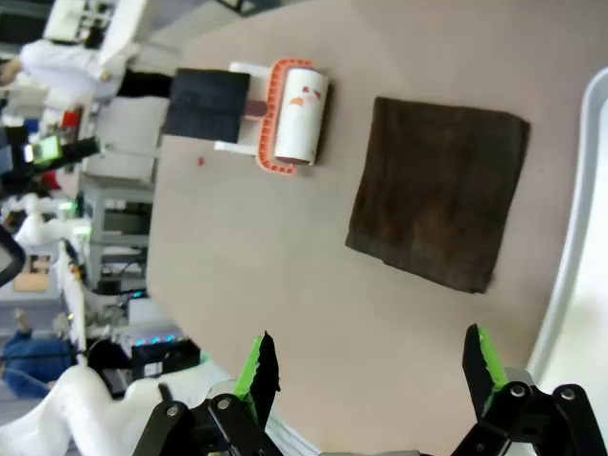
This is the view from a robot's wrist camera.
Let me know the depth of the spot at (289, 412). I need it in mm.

approximately 425 millimeters

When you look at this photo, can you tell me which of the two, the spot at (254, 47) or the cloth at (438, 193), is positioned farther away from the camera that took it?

the spot at (254, 47)

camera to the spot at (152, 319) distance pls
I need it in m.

approximately 2.05 meters

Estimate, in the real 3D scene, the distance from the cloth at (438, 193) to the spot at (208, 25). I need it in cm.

approximately 277 centimeters

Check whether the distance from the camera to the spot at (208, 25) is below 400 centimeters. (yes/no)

yes

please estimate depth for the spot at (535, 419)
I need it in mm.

approximately 74 millimeters

